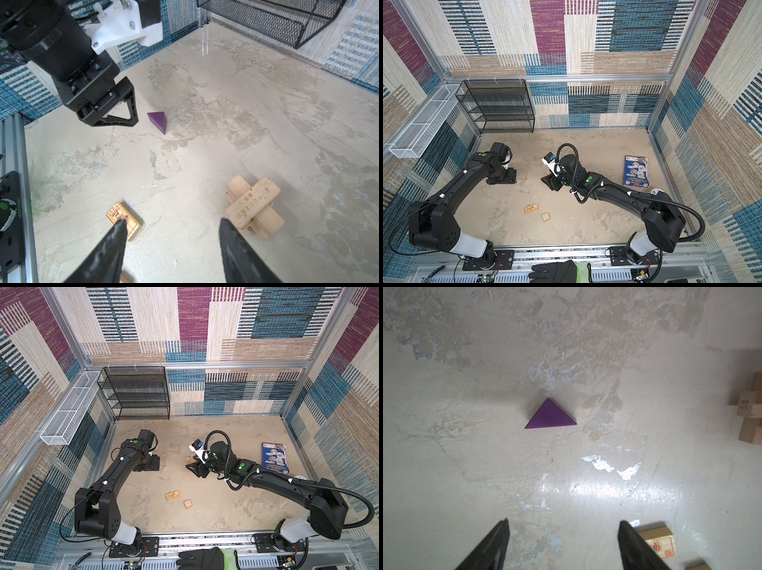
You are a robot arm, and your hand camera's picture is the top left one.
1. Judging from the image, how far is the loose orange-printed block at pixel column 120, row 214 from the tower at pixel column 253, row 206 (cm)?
I'd say 21.2 cm.
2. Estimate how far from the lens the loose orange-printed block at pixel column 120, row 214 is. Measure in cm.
Roughly 26.7 cm from the viewpoint.
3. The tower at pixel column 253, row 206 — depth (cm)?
It's roughly 20.8 cm from the lens.
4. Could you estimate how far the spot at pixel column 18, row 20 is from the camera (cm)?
Around 10.4 cm.
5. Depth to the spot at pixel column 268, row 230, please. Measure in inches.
Maybe 8.2 in.
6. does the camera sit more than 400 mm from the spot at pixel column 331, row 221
No
